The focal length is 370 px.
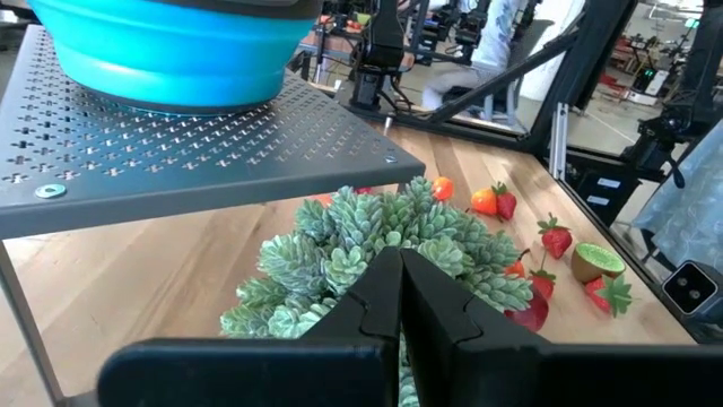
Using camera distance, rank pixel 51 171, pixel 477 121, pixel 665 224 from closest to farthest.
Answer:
pixel 51 171
pixel 477 121
pixel 665 224

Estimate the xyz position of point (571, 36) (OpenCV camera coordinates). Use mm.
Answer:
(406, -334, 709)

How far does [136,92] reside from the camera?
0.218 meters

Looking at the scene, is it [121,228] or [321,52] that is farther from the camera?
[321,52]

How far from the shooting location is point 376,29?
2.173 ft

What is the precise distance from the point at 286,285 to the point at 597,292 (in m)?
0.366

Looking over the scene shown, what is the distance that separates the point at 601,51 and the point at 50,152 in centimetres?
88.0

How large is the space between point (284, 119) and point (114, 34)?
0.116m

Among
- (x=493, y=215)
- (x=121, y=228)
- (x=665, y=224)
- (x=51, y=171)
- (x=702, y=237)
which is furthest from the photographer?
(x=665, y=224)

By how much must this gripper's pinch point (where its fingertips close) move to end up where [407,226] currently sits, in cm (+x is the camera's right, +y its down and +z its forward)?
(1.3, -0.9, 8.1)

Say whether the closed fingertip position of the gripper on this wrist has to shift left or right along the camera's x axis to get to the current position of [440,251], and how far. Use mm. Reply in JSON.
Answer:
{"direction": "right", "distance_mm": 21}

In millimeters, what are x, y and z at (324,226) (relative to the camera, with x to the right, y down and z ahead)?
(-22, 11, 209)

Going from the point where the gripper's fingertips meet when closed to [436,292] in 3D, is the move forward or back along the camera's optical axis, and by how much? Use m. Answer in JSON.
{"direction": "back", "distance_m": 0.034}

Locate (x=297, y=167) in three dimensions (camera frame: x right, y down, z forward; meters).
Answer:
(-0.038, -0.023, 0.214)

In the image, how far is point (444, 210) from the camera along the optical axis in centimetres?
18.4

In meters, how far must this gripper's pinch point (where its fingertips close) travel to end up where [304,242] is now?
0.075

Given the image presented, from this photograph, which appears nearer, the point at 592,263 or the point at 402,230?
the point at 402,230

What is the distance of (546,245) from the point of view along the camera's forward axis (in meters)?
0.474

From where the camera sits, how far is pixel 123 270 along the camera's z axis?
1.015 feet

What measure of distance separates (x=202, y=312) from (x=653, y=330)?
44.3cm

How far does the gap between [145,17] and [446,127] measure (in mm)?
705

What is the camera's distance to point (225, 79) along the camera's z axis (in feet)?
0.750

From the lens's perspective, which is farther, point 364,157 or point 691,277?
point 691,277

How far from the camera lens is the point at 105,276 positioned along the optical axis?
0.300 m

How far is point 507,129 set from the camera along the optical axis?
877 millimetres

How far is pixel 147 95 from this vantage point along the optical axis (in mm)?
220

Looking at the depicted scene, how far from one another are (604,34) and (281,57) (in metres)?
0.723
